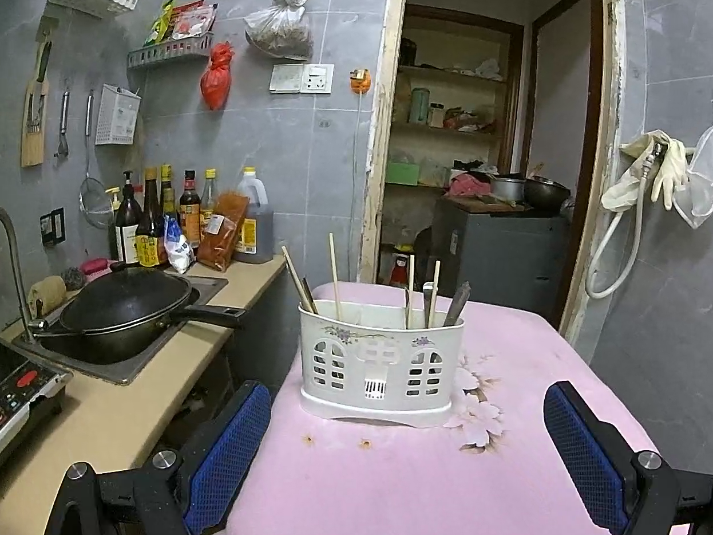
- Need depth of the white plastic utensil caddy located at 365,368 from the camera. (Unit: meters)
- Looks like 0.37 m.
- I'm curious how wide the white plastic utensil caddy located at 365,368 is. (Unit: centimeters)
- roughly 18 cm
